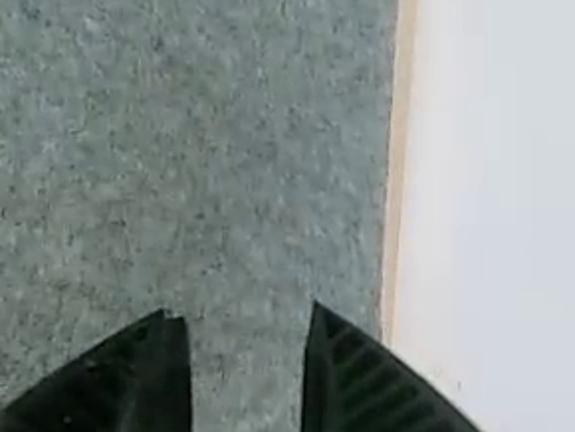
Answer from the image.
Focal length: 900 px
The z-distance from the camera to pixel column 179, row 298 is 36.0 cm.
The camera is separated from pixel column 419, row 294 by 46.4 cm.
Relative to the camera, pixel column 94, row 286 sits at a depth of 33.4 cm.
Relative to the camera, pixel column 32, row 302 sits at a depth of 31.6 cm.
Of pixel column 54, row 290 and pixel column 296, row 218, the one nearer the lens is pixel column 54, row 290.
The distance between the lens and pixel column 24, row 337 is 31.2 cm.
